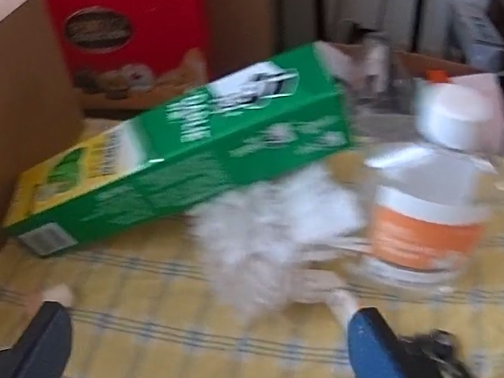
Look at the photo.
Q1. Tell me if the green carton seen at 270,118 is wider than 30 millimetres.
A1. yes

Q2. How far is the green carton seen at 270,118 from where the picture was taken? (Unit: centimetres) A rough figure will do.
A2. The green carton seen at 270,118 sits about 23 centimetres away.

